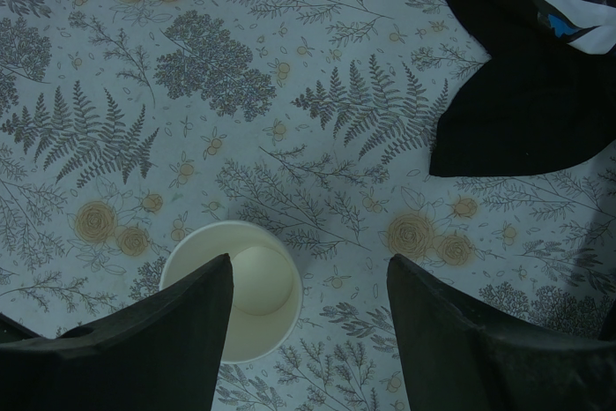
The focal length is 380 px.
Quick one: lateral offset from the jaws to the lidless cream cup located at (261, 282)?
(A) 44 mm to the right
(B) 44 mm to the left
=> B
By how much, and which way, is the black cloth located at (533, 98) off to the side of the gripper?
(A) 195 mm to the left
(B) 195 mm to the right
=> B
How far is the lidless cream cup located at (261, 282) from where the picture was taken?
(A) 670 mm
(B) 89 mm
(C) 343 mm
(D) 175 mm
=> C
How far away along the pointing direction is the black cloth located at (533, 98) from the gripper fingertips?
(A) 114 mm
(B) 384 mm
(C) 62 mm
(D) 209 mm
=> D
